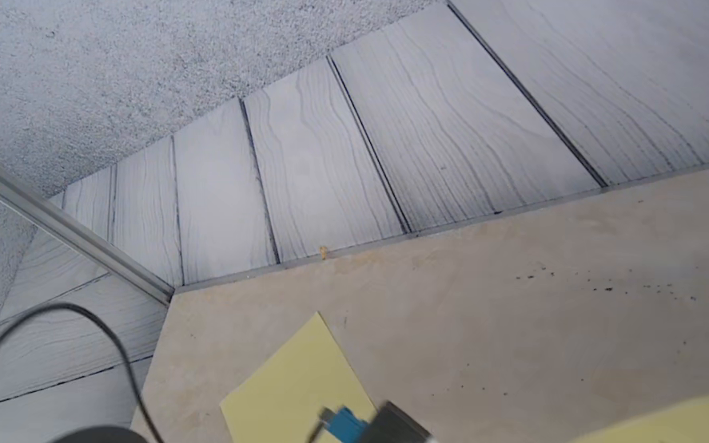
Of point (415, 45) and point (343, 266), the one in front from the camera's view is point (415, 45).
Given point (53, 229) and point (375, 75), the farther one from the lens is point (53, 229).
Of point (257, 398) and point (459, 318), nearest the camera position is point (459, 318).
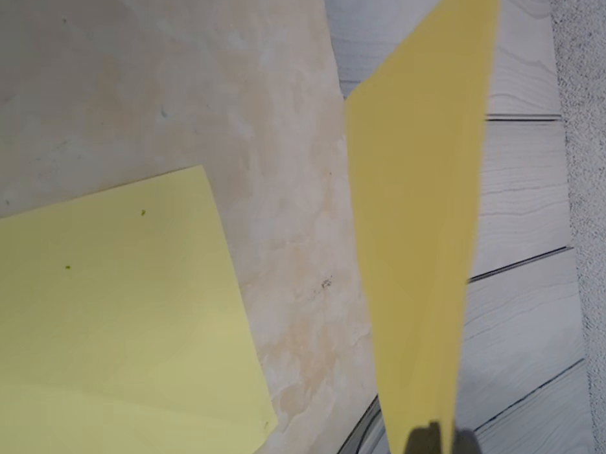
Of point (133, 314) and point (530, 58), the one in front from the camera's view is point (133, 314).
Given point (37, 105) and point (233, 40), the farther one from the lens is point (233, 40).
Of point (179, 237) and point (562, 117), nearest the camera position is point (179, 237).
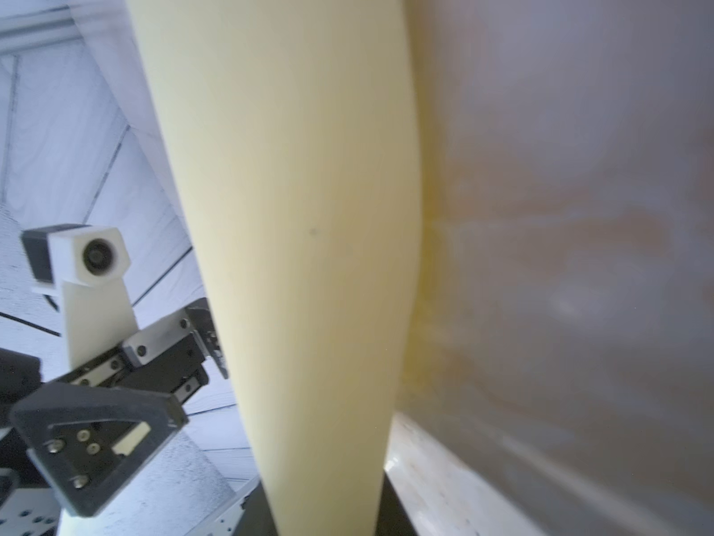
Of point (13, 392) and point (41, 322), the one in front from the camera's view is point (13, 392).
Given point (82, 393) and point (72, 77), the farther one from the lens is point (72, 77).
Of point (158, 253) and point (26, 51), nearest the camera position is point (26, 51).
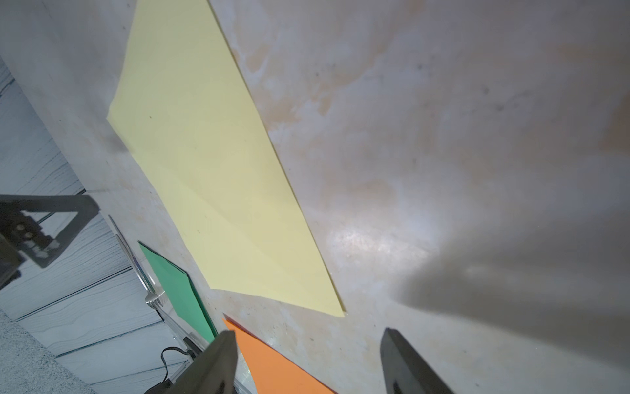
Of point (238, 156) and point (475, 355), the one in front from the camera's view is point (475, 355).
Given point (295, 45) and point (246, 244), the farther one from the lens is point (246, 244).
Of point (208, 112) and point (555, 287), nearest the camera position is point (555, 287).
